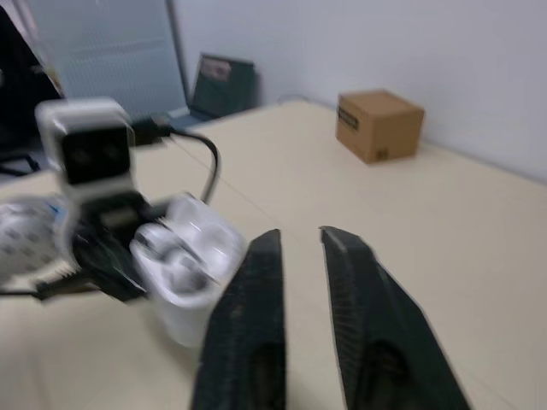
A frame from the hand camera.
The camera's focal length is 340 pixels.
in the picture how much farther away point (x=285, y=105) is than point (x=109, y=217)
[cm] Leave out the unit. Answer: 65.6
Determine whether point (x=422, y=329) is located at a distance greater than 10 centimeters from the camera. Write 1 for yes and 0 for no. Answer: 0
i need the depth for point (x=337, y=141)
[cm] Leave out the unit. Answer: 69.4
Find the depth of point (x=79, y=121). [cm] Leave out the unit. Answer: 18.2
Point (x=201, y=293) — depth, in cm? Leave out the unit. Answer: 12.7
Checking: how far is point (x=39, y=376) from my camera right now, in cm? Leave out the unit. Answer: 29.5
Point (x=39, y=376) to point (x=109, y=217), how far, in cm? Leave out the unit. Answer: 20.2
